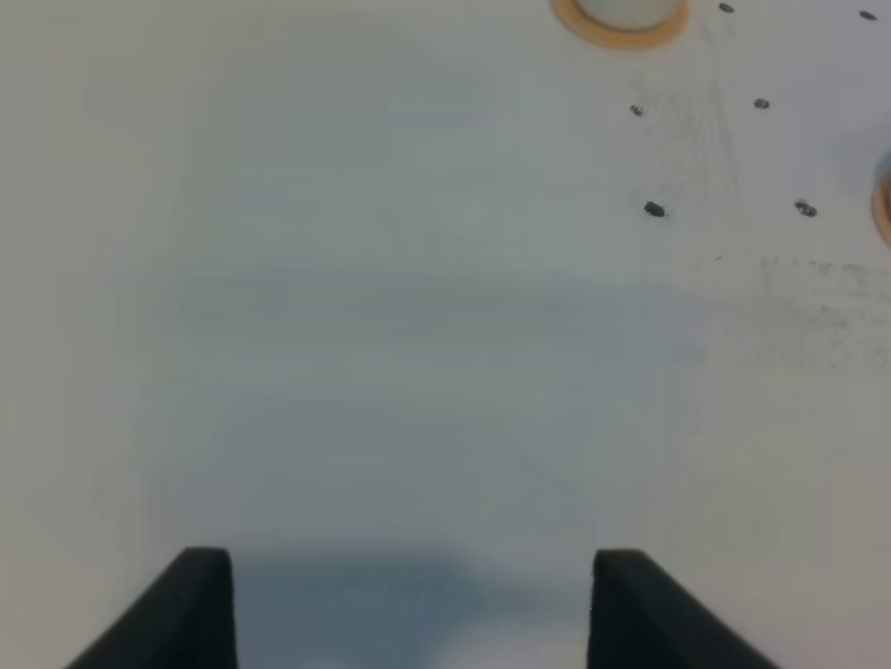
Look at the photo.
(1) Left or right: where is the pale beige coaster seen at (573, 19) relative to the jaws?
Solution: Right.
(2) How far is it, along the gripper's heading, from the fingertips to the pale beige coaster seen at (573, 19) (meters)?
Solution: 0.401 m.
